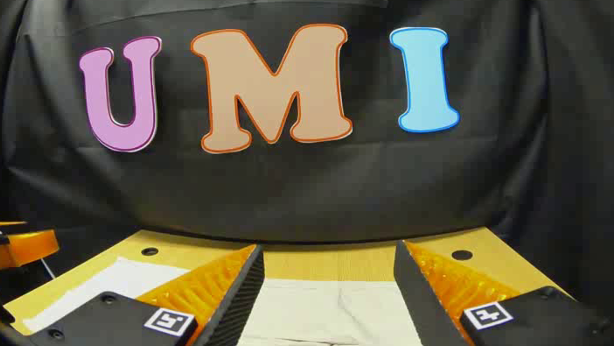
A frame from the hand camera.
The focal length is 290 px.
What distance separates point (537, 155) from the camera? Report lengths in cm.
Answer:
66.4cm.
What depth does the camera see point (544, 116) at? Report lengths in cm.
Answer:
Point (544, 116) sits about 64.5cm away.
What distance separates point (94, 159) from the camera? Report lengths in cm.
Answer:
I'd say 59.3cm.
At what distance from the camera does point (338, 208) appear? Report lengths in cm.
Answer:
The depth is 68.3cm.
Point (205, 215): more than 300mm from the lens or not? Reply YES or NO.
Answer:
YES
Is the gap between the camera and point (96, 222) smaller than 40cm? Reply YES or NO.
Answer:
NO
